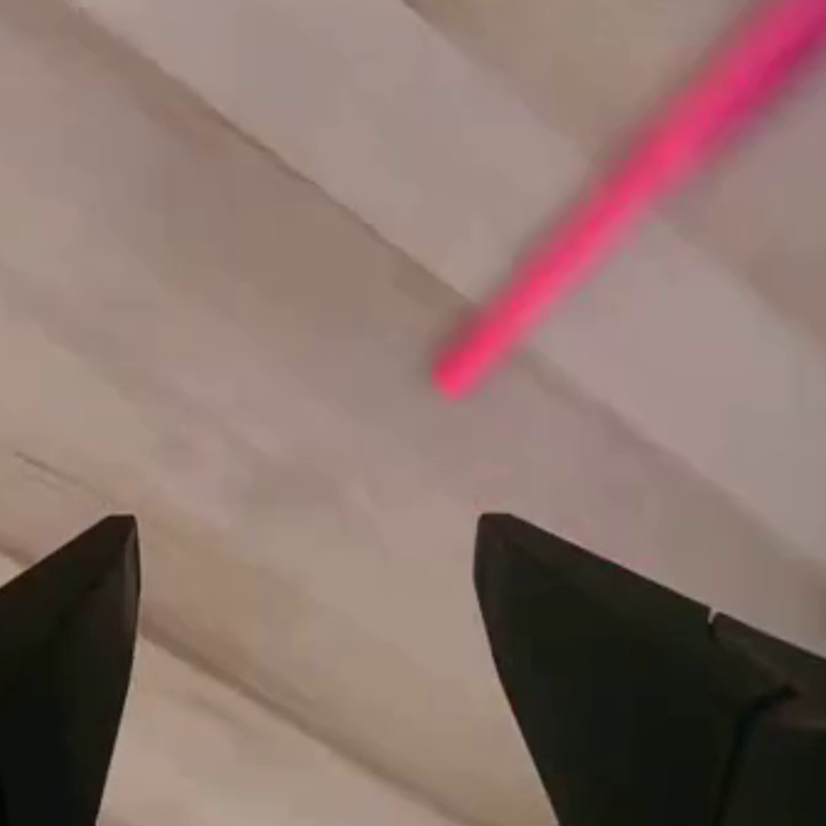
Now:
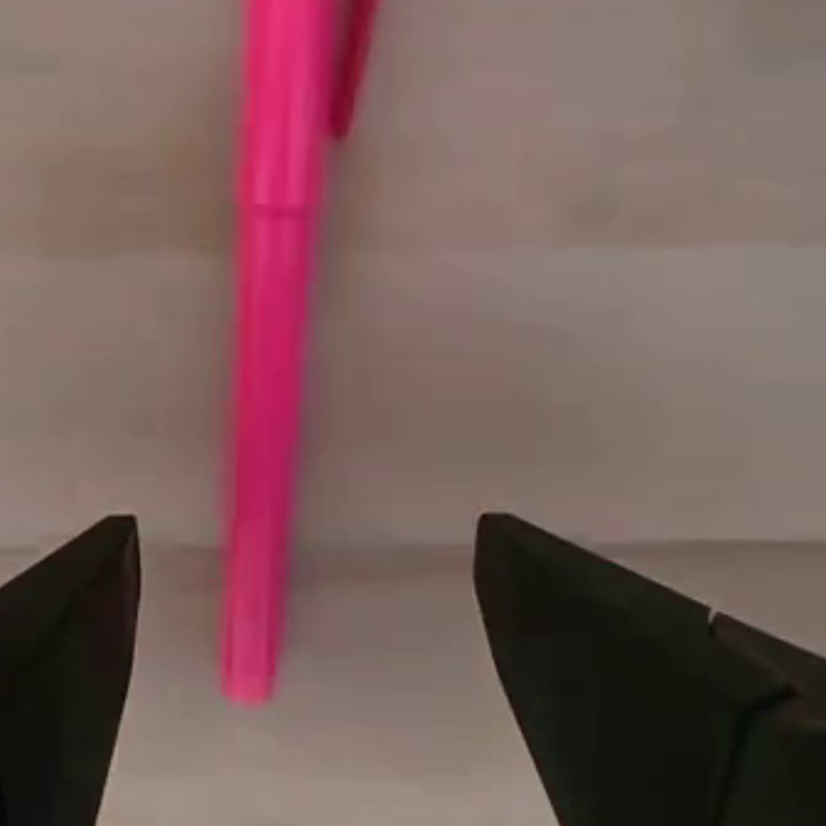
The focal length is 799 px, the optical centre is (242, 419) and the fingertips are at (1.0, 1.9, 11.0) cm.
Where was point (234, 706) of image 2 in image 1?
[438, 396]
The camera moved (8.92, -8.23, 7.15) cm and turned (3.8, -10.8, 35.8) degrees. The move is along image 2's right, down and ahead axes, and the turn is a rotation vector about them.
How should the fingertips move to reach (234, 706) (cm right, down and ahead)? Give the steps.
Same point in image 1: (438, 396)
Lens distortion: small
Without the rotation = (438, 396) rotated by (-3.8, 10.8, -35.8) degrees = (558, 282)
Disparity in y = 282 - 706 = -424 px
Pixels from centre = 282 - 419 = -137 px
Depth = (focal length · move down - pixels from centre · move ahead) / disparity = (799 · (-8.23) - (-137) · 7.15) / (-424) = (-6575.77 - (-979.55)) / (-424) = -5596.22 / (-424) = 13.2 cm
Right of the camera = (x - centre x) · depth / focal length = (234 - 242) · 13.2 / 799 = -0.1 cm
Down from the camera = (y - centre y) · depth / focal length = (706 - 419) · 13.2 / 799 = 4.7 cm
Offset = (right, down, depth) - fingertips = (-0.1, 4.7, 13.2) - (1.0, 1.9, 11.0) = (-1.1, 2.8, 2.2) cm
Is that point where the fingertips would close? no
